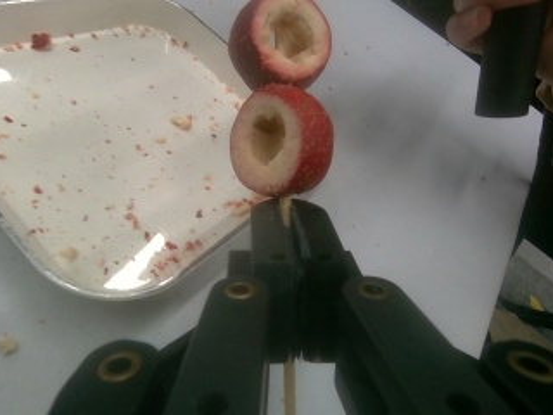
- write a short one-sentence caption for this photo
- a dark gripper holds a skewer with two hollowed red fruits next to a crumb-covered white tray.
- Give me the range from the camera to the thin wooden skewer stick located at (286, 210). I need it in inches. Reply in plain English.
- Estimated at 4.1 in.
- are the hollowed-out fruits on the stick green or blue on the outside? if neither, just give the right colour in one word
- red
- How far apart are the surface at (391, 258) and the surface at (292, 213) in real space, point to point, in inches? Reply in plain English.
- I'd say 4.5 in.
- Which has more distance from the camera: the surface at (87, 37) or the surface at (496, 234)? Reply in plain English.
- The surface at (496, 234) is more distant.
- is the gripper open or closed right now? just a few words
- closed on a thin stick
